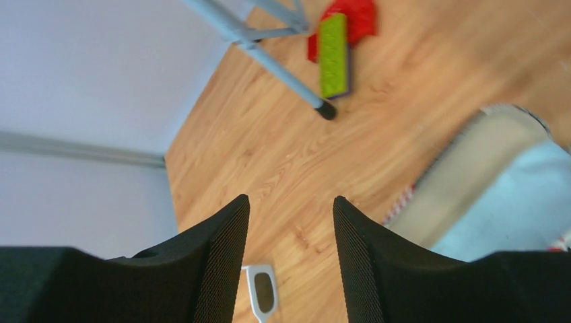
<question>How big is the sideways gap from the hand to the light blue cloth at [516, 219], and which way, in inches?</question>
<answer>Right by 6.6in</answer>
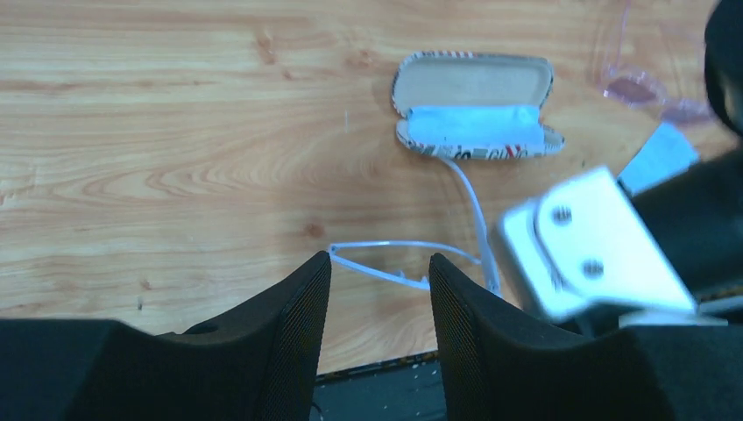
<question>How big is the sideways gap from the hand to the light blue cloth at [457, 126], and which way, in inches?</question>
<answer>Right by 2.8in</answer>
